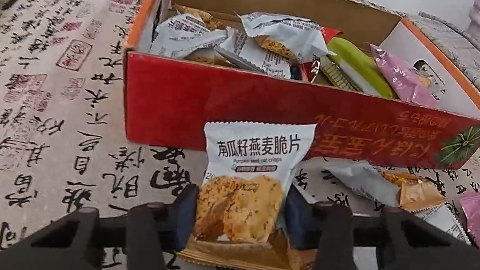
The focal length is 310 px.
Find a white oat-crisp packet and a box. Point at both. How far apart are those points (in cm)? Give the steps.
White oat-crisp packet: pixel (253, 159), depth ~ 12.8 cm
Box: pixel (170, 97), depth ~ 17.3 cm
Difference across the image ~ 5.3 cm
Depth difference = 17.3 - 12.8 = 4.5 cm
Total distance = sqrt(difference across the image**2 + depth difference**2) = sqrt(5.3**2 + 4.5**2) = 7.0 cm
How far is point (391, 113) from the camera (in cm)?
19.5
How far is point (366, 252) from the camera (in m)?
0.170
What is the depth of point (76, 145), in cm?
18.3
